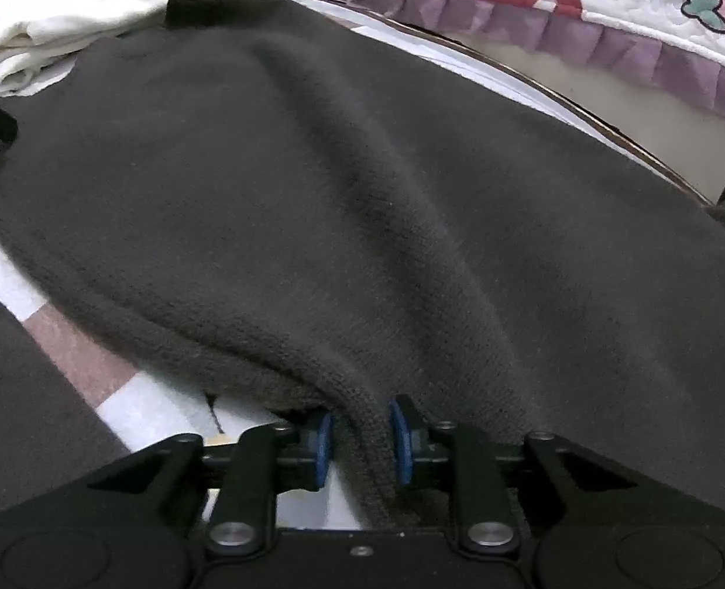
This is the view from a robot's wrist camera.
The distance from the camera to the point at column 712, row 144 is 12 in.
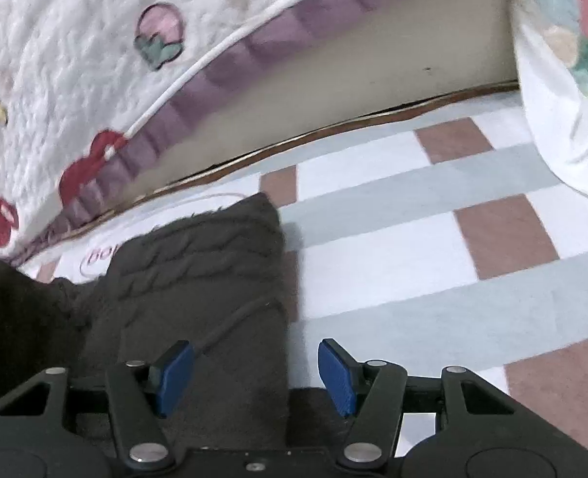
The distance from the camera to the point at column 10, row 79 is 13 in.
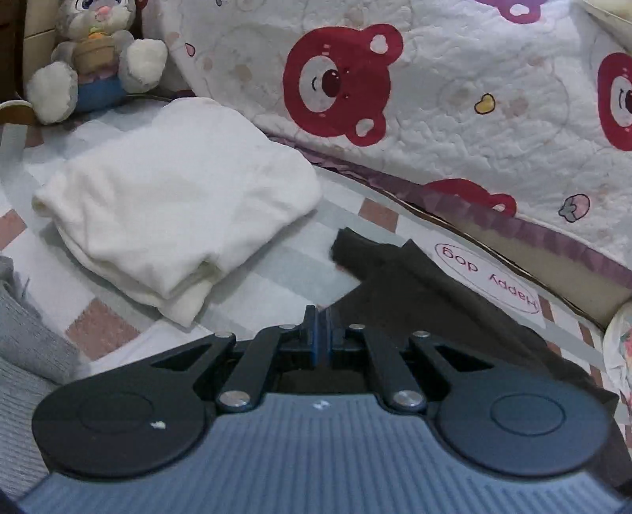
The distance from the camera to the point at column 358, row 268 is 14 in.
